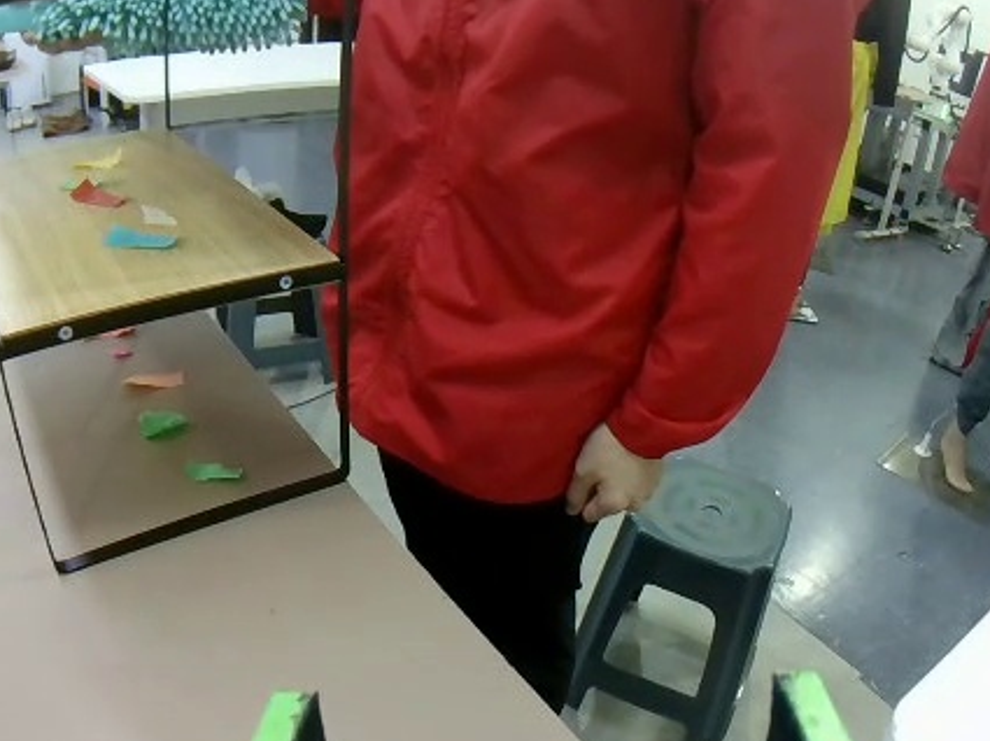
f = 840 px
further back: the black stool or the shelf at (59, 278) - the black stool
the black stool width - 27.3cm
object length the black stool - 42.4cm
